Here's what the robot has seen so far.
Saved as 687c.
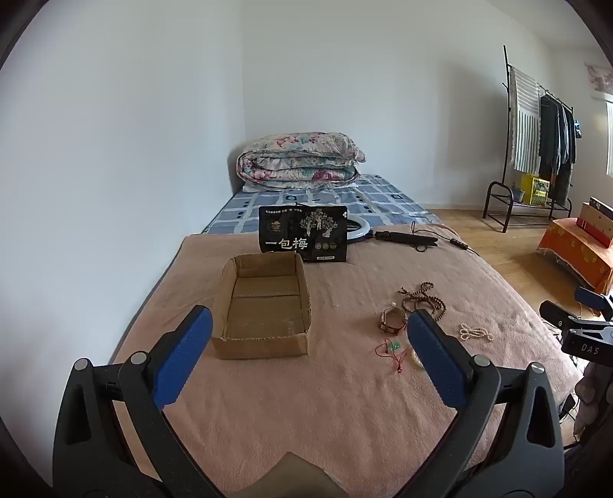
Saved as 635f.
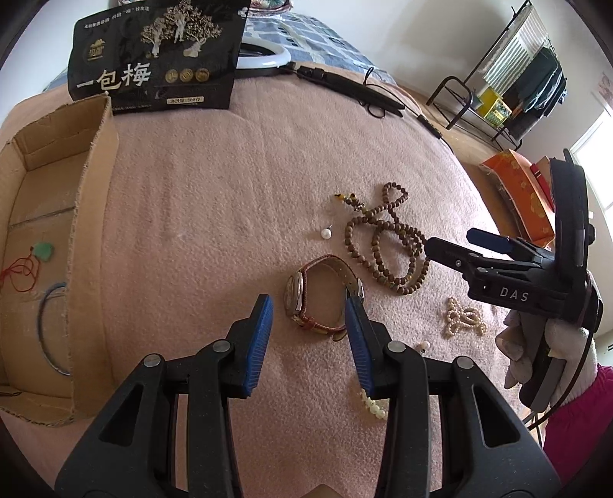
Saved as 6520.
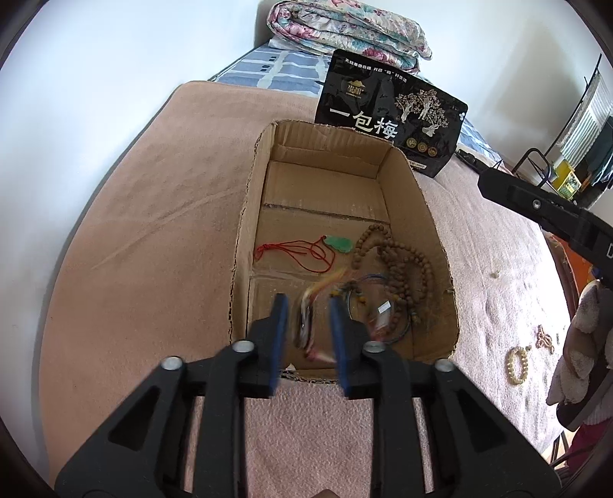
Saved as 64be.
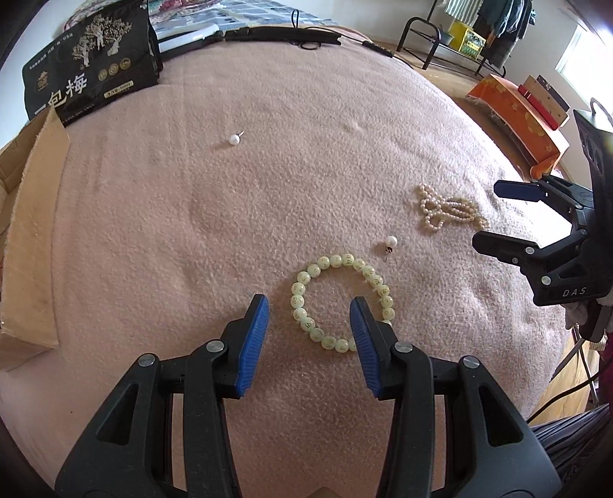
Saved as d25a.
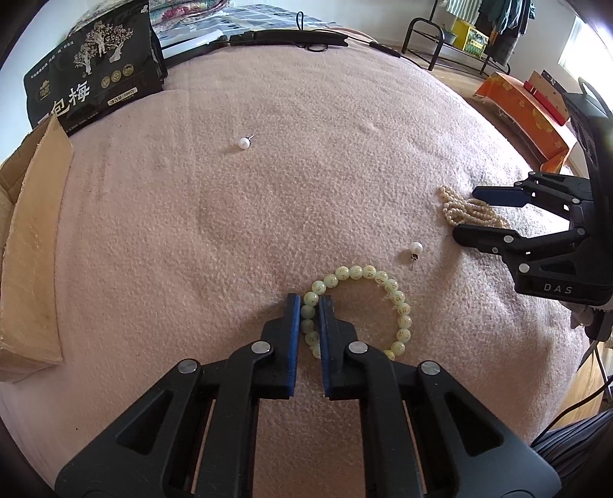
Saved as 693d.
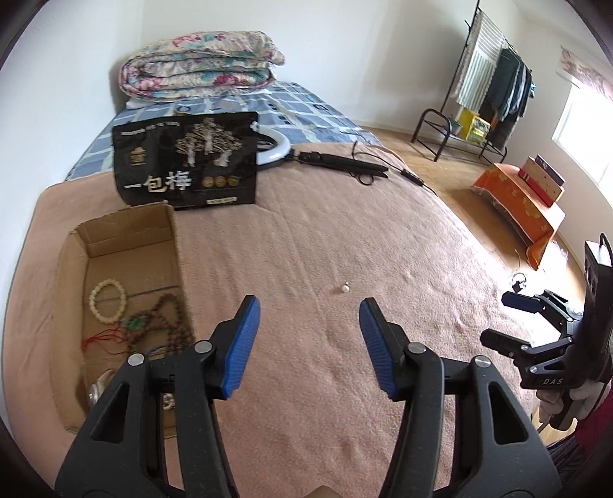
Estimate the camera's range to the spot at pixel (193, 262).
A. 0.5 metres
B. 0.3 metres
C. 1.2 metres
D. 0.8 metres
B.
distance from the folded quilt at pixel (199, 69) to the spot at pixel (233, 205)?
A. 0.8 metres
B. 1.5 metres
A.
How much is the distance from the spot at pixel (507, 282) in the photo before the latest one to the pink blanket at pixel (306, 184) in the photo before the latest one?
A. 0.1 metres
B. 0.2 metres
B.
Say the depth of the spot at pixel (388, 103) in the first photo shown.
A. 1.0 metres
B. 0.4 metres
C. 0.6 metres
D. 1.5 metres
D.
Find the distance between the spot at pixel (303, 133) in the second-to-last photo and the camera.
0.2 metres
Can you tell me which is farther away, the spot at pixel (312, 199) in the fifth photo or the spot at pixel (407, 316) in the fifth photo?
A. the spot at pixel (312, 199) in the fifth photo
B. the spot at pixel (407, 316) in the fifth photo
A.
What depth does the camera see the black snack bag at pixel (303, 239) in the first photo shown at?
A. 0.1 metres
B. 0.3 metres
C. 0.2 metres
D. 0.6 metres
D.
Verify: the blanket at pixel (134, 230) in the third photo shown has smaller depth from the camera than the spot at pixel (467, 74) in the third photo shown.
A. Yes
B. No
A.
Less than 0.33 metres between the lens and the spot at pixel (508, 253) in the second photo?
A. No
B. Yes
B.
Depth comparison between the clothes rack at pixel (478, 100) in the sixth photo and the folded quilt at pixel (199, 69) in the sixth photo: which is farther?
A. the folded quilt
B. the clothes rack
B.
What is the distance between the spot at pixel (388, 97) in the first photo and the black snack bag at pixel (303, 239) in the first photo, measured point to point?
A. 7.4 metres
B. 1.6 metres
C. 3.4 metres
B.
